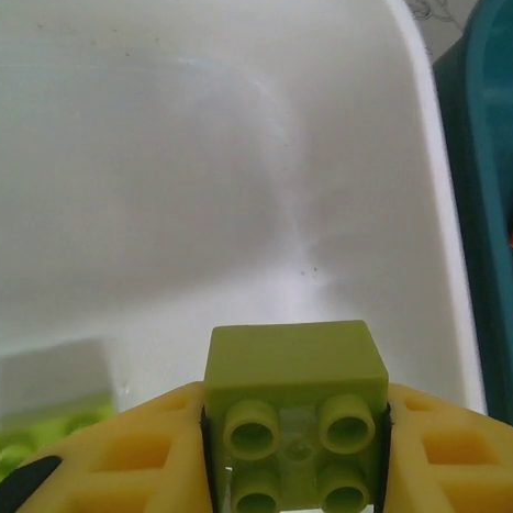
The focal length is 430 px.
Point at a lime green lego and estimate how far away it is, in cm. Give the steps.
Location: (297, 408)
Opposite edges: (206, 420), (387, 416)
Apparent size = √((387 − 206)² + (420 − 416)²) = 181 px
Physical size ≈ 3.2 cm
Distance from the camera = focal length × physical size / apparent size = 430 × 3.2 / 181 = 7.6 cm
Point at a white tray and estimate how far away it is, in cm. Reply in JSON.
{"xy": [153, 151], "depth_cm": 14.2}
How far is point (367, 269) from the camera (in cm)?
13.4
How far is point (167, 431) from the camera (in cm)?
7.1
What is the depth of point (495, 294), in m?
0.109
